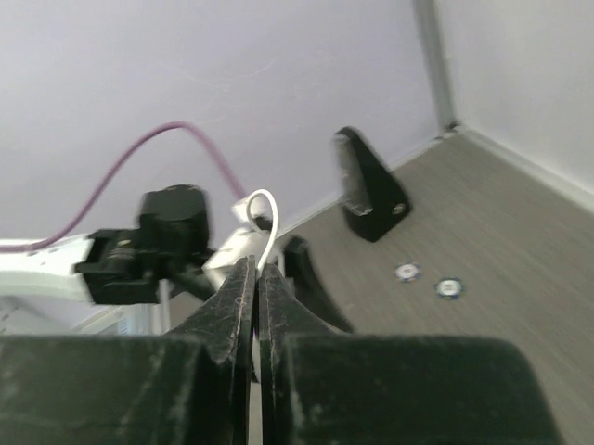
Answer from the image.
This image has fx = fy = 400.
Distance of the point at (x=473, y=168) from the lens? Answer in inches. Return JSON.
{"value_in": 30.2}
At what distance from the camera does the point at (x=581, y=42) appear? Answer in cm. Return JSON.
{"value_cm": 51.7}
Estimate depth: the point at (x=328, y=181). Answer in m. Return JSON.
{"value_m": 0.906}
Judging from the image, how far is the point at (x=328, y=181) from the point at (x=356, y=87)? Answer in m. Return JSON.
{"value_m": 0.210}
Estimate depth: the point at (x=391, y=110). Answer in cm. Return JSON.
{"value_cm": 85.3}
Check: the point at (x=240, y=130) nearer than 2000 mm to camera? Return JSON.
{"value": true}
